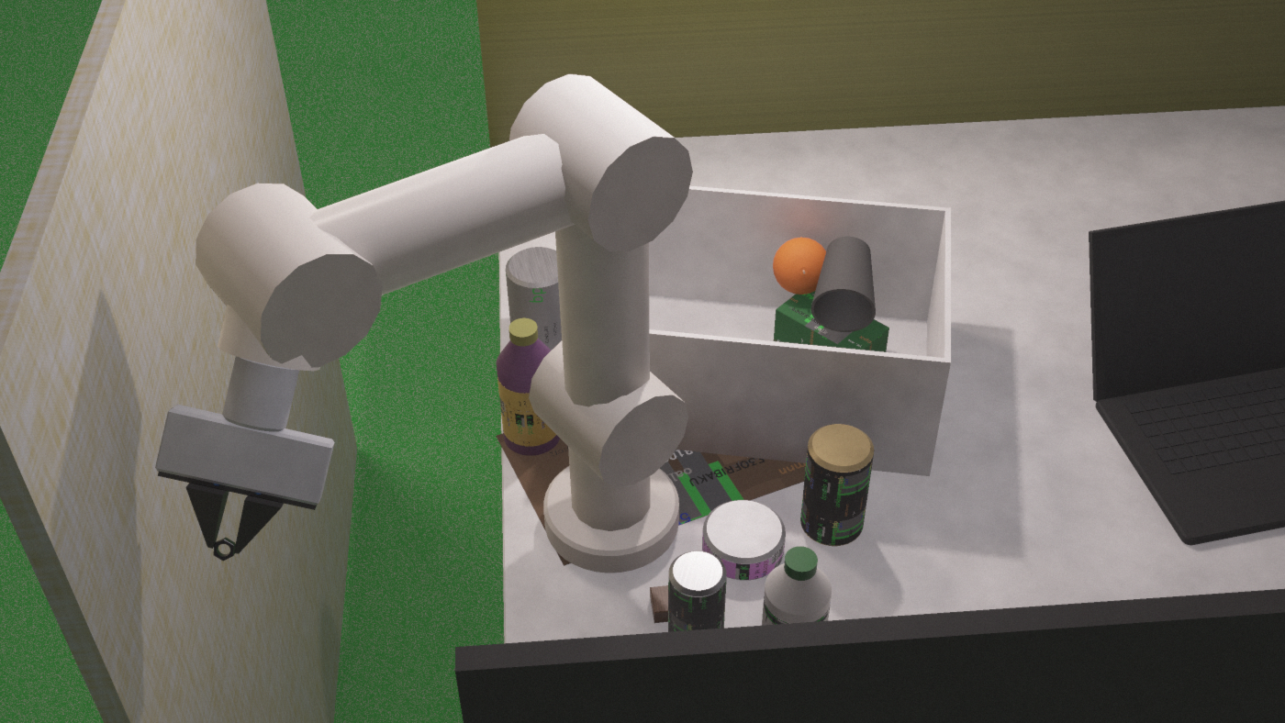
How far away does the can at pixel x=535, y=292 sit from the point where this was shot in m? Tell me briefly.
The can at pixel x=535, y=292 sits about 1.68 m away.
farther from camera: the bottle at pixel x=516, y=391 or pixel x=277, y=254? Tell me briefly.
The bottle at pixel x=516, y=391 is further.
Give me the range from the camera to pixel x=856, y=425. (Unit: m) Tell me briefly.
Looks like 1.56 m.
